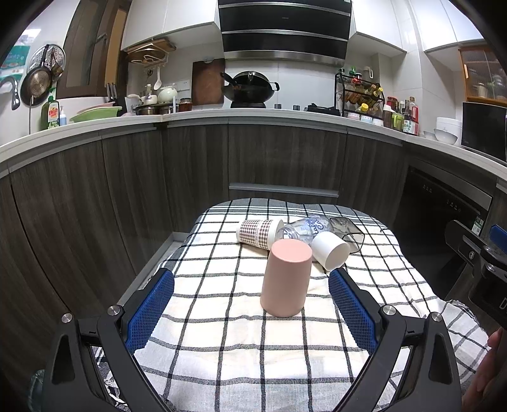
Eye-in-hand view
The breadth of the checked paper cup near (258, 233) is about 6 cm.
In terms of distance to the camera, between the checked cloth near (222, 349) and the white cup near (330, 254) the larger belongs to the white cup.
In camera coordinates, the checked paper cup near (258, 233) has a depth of 40 cm.
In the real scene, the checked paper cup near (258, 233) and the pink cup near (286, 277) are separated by 17 cm, point to point.
